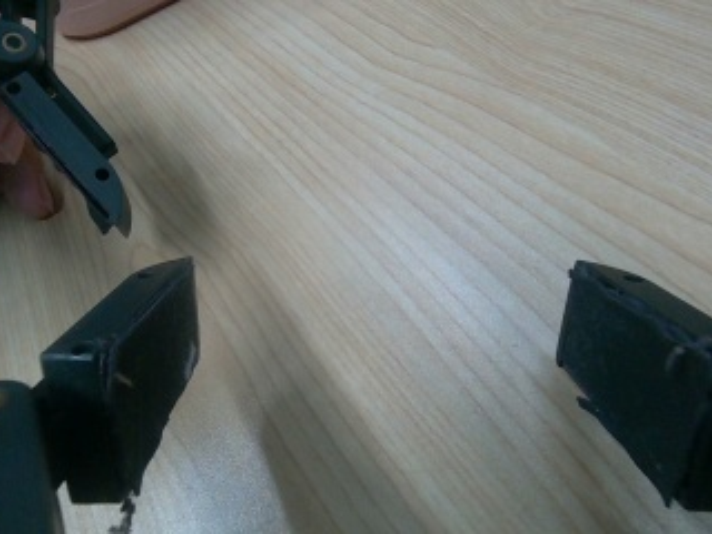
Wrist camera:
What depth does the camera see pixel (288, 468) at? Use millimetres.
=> Roughly 106 millimetres
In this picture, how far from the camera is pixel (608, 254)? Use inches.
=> Roughly 4.9 inches
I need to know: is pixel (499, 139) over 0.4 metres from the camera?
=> No
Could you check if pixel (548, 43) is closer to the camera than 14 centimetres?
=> No
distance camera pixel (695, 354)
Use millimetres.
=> Roughly 63 millimetres
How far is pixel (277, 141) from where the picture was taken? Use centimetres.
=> Roughly 16.8 centimetres
